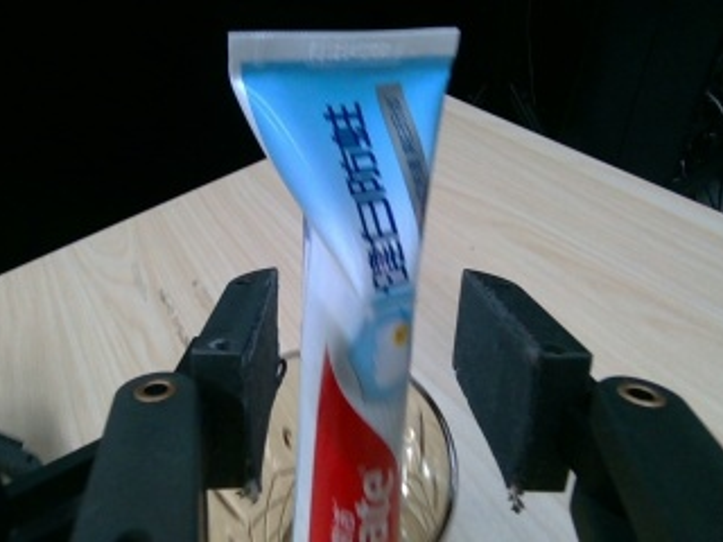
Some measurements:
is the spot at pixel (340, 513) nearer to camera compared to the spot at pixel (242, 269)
Yep
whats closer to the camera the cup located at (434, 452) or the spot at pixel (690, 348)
The cup located at (434, 452)
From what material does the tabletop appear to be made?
The tabletop appears to be made of light-coloured wood or a wood-effect laminate.
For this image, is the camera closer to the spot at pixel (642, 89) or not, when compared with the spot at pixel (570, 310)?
Nope
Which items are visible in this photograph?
The photograph shows a toothpaste tube standing in a transparent cup on a table, with two black gripper jaws on either side.
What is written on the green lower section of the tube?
The lower section of the tube is red and white rather than green, and the white letters "ate" are visible on its red part.
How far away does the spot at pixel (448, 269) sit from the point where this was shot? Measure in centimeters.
32.9 cm
